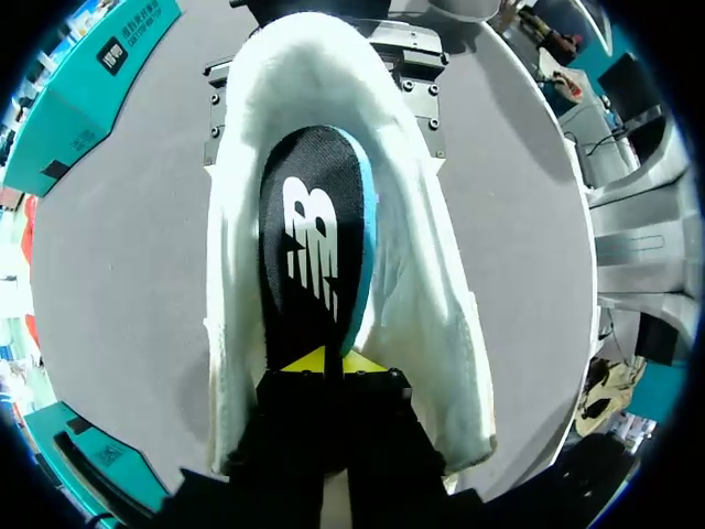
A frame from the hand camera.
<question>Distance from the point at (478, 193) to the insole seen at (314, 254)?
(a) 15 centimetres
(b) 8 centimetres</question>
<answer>(a) 15 centimetres</answer>
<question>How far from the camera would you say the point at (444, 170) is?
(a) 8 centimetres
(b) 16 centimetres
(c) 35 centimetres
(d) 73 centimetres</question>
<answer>(b) 16 centimetres</answer>
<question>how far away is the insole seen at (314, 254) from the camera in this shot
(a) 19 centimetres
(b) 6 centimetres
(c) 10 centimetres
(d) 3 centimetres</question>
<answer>(c) 10 centimetres</answer>
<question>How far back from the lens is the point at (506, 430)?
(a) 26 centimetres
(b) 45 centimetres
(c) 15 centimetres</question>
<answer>(c) 15 centimetres</answer>
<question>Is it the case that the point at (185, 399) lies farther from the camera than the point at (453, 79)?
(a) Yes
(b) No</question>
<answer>(b) No</answer>
